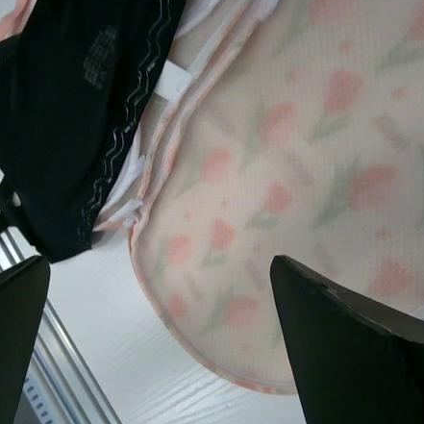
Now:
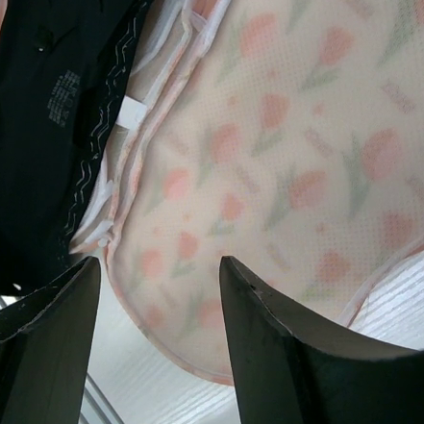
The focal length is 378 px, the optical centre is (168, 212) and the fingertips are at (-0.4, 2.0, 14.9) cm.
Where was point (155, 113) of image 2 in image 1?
[200, 84]
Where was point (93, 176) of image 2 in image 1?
[126, 147]
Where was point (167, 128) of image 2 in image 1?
[212, 102]
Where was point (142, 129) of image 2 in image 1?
[184, 101]
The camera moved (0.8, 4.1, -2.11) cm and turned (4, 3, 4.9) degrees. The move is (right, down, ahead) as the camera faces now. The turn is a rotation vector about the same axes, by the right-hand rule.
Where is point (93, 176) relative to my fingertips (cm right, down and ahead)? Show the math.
In image 1: (126, 147)
Lens distortion: small
With the camera's turn undone = (126, 147) rotated by (-4, -3, -4.9) degrees = (102, 178)
Disparity in x = 102 - 93 = 9 px, too small to triangulate
Depth by eye ≈ 29.8 cm
Right of the camera = (x - centre x) * depth / focal length = (93 - 168) * 29.8 / 378 = -5.9 cm
Down from the camera = (y - centre y) * depth / focal length = (176 - 212) * 29.8 / 378 = -2.8 cm
Offset = (right, down, depth) - fingertips = (-5.9, -2.8, 29.8) - (-0.4, 2.0, 14.9) = (-5.5, -4.8, 14.9) cm
Between the fingers? no
